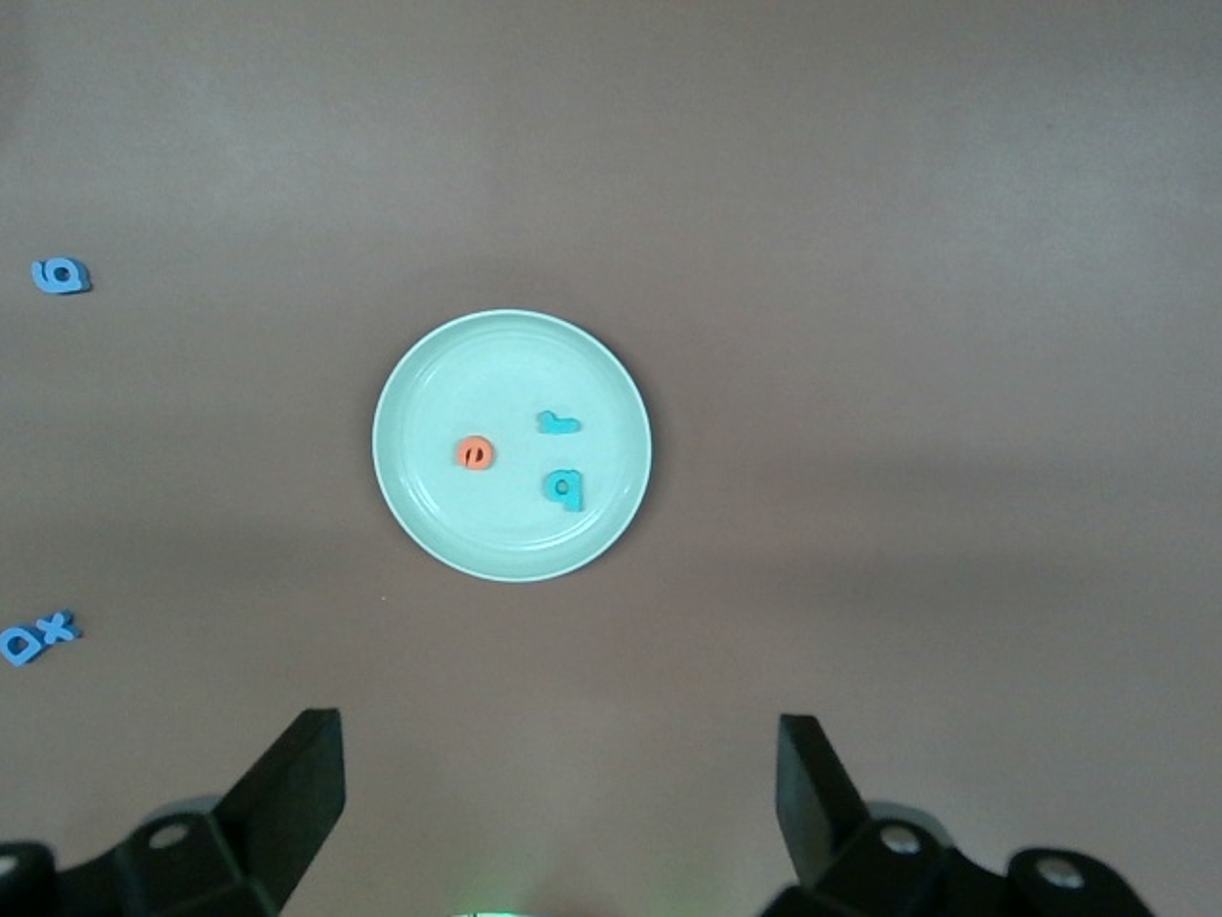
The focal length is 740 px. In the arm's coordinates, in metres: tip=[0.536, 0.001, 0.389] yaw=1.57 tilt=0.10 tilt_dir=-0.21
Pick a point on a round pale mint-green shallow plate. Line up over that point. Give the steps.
Round pale mint-green shallow plate: at (485, 373)
Going straight down, the gripper lands at: (606, 430)
Offset right in the image ≈ -0.086 m
Offset up in the image ≈ 0.043 m
Image right, in the arm's axes = (cos(yaw), sin(yaw)) = (cos(1.57), sin(1.57)) = (0.001, 1.000)
Image up, in the arm's axes = (-sin(yaw), cos(yaw)) = (-1.000, 0.001)
Move = offset right × image right + offset up × image up = -0.086 × (0.001, 1.000) + 0.043 × (-1.000, 0.001) = (-0.043, -0.086) m
Target = tip + move = (0.536, 0.001) + (-0.043, -0.086) = (0.493, -0.085) m
Distance to move = √((-0.043)² + (-0.086)²) = 0.096 m
Lined up already (within 0.02 m)? 0.096 ≥ 0.02, so no
